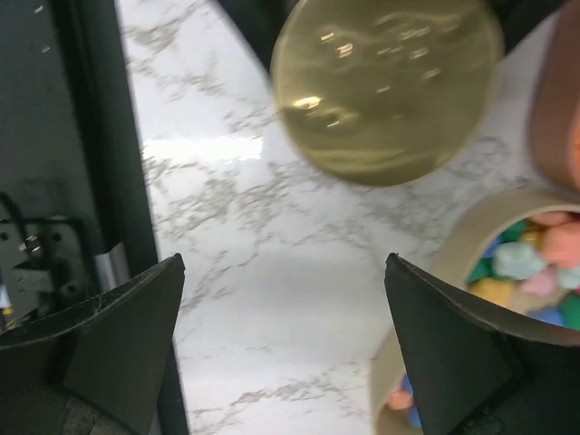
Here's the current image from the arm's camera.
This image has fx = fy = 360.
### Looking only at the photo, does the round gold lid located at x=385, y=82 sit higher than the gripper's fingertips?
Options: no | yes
yes

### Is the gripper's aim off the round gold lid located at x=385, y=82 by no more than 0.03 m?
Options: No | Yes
No

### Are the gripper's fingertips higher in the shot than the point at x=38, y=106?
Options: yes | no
no

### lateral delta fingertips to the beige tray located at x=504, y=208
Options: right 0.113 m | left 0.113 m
right 0.113 m

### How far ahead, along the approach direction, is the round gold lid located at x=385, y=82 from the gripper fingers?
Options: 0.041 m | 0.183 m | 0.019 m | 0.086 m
0.041 m

